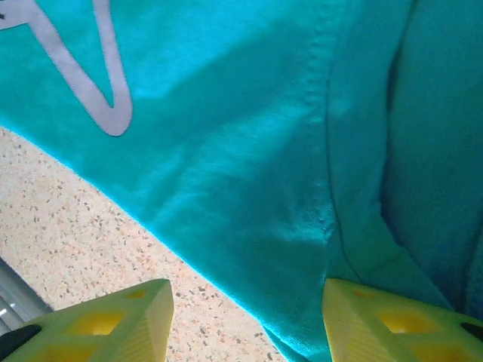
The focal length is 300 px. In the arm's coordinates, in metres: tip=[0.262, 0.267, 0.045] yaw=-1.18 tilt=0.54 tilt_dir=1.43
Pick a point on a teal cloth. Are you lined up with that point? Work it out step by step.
Teal cloth: pixel (247, 160)
Going straight down, the gripper lands at: (265, 273)
Offset right in the picture ≈ -0.007 m
Offset up in the picture ≈ 0.041 m
Picture right, in the arm's axes = (cos(yaw), sin(yaw)) = (cos(-1.18), sin(-1.18)) = (0.381, -0.925)
Picture up, in the arm's axes = (-sin(yaw), cos(yaw)) = (0.925, 0.381)
Move = offset right * picture right + offset up * picture up = -0.007 * (0.381, -0.925) + 0.041 * (0.925, 0.381) = (0.035, 0.022) m
New position = tip + move = (0.262, 0.267) + (0.035, 0.022) = (0.297, 0.289) m
Distance to move = sqrt(0.035^2 + 0.022^2) = 0.041 m
Lined up (within 0.02 m)? 0.041 >= 0.02, so no
